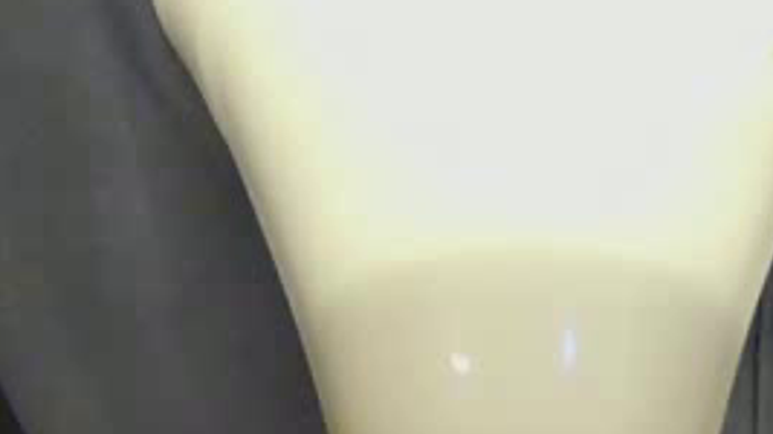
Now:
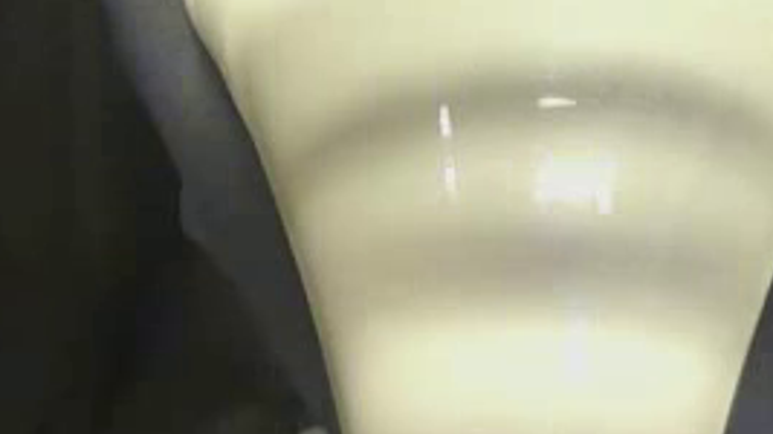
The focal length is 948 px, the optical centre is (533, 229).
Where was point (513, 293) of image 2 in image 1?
moved
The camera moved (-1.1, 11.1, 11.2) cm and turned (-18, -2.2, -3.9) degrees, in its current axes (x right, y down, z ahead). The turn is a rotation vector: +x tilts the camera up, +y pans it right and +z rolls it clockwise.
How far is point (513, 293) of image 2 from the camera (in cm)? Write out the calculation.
Same point in image 1: it moved, so can't triangulate
Depth ≈ 11.2 cm
